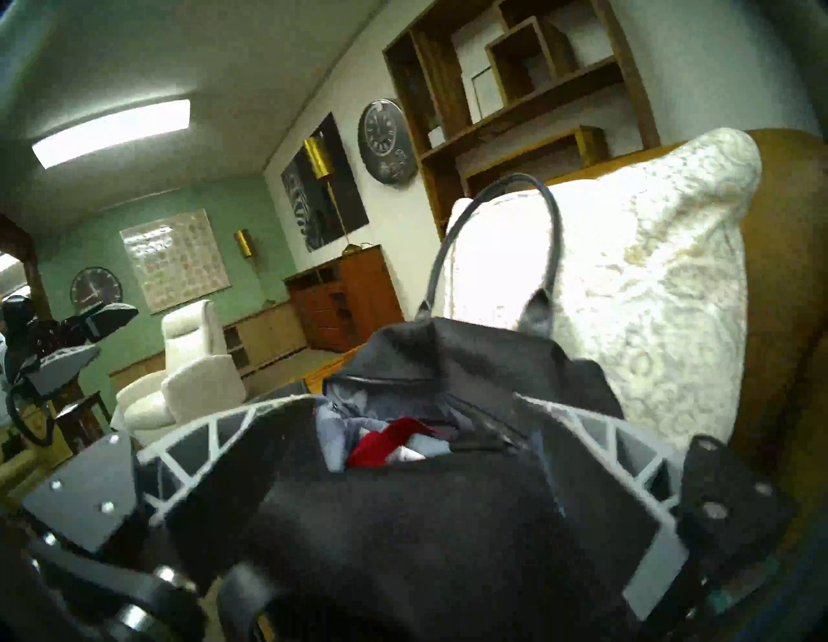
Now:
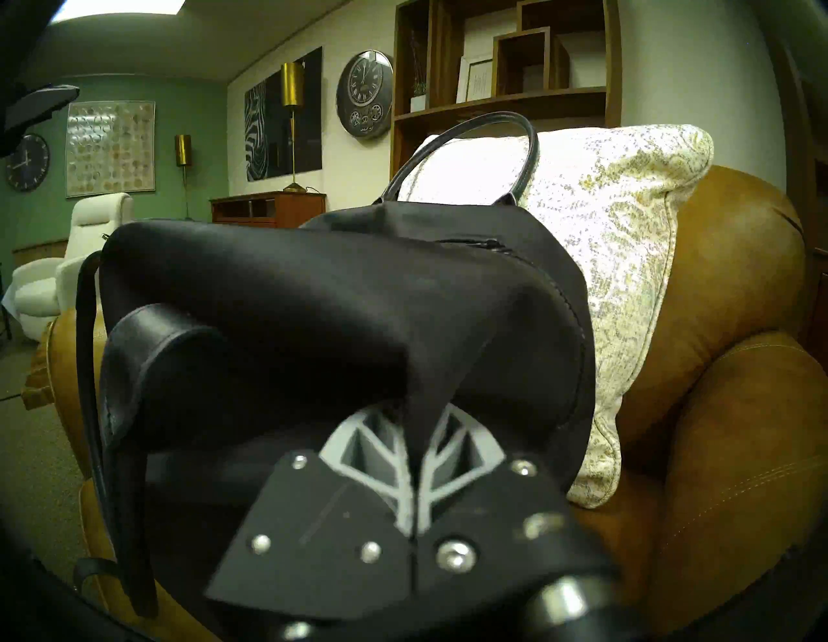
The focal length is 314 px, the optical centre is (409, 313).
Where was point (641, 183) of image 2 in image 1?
[693, 232]
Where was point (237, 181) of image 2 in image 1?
[300, 255]
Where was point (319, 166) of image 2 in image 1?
[365, 221]
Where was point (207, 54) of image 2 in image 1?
[233, 153]
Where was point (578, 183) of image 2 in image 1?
[623, 259]
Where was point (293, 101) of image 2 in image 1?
[324, 172]
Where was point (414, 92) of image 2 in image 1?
[428, 127]
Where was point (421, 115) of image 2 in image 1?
[443, 148]
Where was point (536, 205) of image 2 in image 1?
[584, 296]
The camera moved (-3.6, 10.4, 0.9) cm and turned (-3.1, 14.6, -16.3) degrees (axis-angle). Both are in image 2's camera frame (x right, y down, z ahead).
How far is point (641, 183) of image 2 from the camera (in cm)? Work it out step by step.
Match in image 1: (693, 232)
Lens distortion: too large to triangulate
Depth ≈ 27.2 cm
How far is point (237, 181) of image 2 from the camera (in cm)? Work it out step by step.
Match in image 1: (300, 255)
Lens distortion: too large to triangulate
Depth ≈ 357.8 cm
